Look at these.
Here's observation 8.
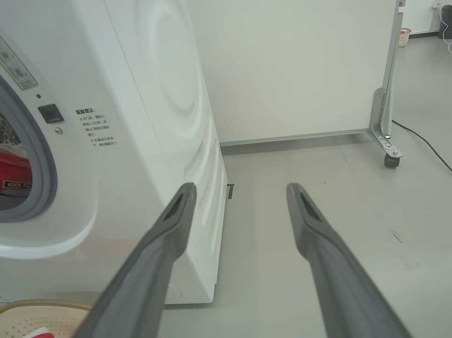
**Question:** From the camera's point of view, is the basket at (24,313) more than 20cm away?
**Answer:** yes

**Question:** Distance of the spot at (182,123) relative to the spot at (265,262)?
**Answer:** I'd say 37.3cm.

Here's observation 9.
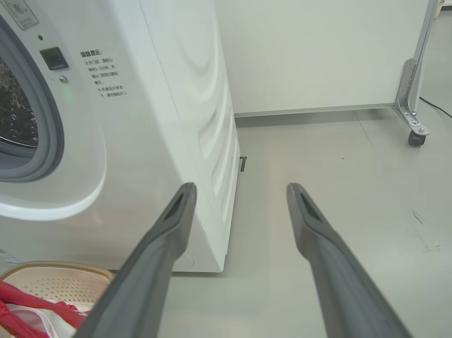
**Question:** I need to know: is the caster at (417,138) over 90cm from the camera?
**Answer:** no

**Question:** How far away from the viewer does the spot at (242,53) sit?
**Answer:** It's roughly 71.3cm from the lens.

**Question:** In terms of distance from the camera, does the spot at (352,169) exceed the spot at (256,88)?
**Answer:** no

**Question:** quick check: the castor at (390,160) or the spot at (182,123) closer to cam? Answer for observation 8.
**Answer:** The spot at (182,123) is closest.

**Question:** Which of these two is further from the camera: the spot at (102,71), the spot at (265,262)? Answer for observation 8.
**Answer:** That would be the spot at (265,262).

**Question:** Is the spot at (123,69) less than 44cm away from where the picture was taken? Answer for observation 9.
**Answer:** yes

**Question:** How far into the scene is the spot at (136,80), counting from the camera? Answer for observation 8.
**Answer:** 25.8cm, roughly.

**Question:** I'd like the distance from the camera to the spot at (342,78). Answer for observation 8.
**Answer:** Maybe 71.1cm.

